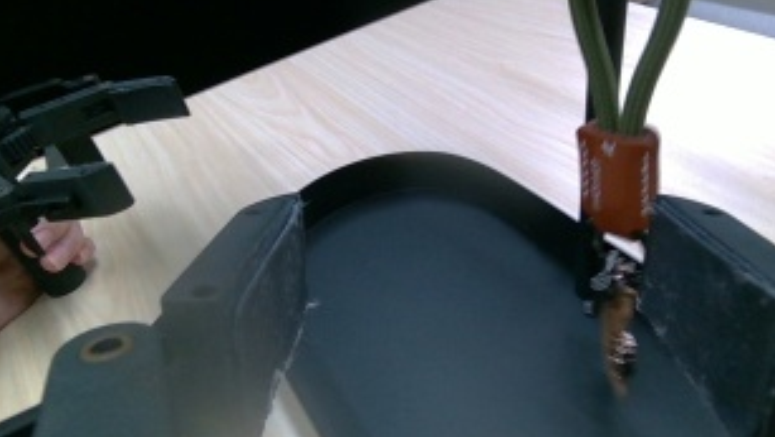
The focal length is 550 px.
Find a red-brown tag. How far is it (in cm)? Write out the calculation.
Position in the image: (617, 157)
Edges: (581, 179), (657, 179)
Apparent span = 657 - 581 = 76 px
Actual span ≈ 2.2 cm
Distance from the camera = focal length * actual span / apparent span = 550 * 2.2 / 76 = 15.9 cm
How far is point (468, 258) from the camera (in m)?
0.306
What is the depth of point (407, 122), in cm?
42.6
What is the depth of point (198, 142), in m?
0.440
